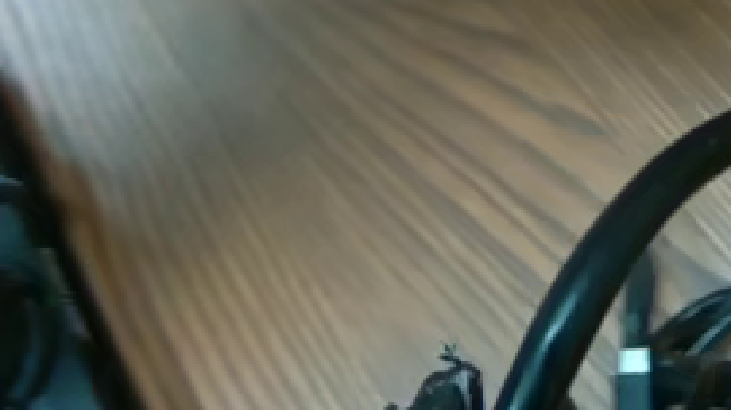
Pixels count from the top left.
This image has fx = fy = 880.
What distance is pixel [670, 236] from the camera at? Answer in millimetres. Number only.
277

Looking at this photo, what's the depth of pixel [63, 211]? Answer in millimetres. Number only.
419

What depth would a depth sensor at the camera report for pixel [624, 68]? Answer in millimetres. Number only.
296

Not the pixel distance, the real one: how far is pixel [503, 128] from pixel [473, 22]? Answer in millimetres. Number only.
46

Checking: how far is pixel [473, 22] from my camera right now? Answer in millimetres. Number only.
331

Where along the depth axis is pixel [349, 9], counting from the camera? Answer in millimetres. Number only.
363

